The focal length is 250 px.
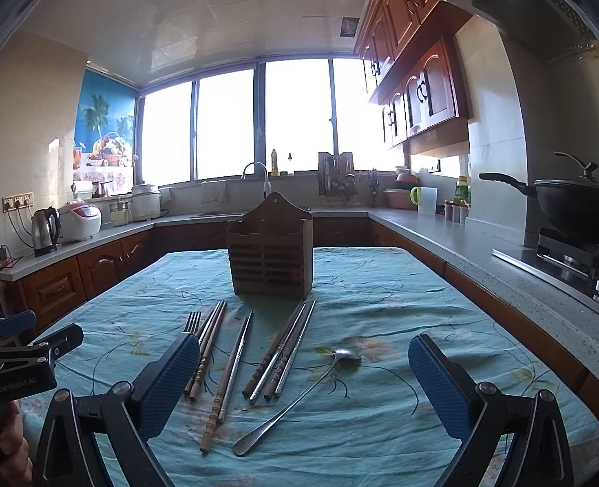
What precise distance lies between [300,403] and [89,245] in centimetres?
129.8

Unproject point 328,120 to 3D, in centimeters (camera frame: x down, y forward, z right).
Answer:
(-109.9, 203.7, 25.6)

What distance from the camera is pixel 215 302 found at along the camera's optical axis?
0.426m

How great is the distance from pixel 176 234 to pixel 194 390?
1.516 m

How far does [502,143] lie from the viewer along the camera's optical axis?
0.584m

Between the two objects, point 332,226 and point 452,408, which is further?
point 332,226

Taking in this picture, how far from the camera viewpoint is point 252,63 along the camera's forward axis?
1.923 m

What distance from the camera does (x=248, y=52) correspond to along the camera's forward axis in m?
1.798

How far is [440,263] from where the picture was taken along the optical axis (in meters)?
0.571

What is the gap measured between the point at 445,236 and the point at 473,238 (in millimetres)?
98

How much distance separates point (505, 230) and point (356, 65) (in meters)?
2.085

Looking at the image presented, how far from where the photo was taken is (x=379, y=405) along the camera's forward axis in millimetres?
184

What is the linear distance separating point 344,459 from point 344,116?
232.3 centimetres

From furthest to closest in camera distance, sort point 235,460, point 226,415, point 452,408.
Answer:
point 226,415 → point 235,460 → point 452,408

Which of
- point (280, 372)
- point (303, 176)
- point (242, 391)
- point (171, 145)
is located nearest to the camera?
point (242, 391)

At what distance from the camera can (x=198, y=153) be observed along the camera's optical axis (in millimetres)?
2161

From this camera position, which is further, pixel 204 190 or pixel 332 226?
pixel 204 190

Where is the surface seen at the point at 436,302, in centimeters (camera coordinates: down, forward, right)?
(9.8, 37.7, 23.6)

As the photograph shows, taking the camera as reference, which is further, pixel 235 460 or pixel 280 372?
pixel 280 372

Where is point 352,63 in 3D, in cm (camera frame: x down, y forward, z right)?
(-172.0, 190.1, 49.3)

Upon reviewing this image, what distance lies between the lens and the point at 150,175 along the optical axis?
2.198 metres

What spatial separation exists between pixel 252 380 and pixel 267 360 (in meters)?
0.036

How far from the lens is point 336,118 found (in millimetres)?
2023
